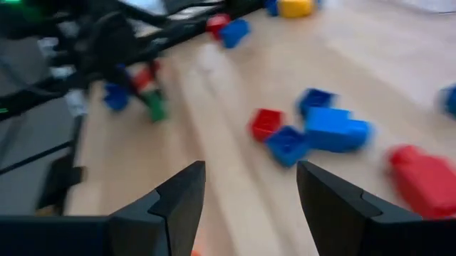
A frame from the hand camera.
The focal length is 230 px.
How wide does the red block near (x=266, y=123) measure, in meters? 0.040
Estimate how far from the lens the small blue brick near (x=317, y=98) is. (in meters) 0.265
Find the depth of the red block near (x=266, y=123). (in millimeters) 261
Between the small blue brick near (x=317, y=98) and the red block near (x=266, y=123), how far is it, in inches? 2.6
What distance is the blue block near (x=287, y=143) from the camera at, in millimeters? 237
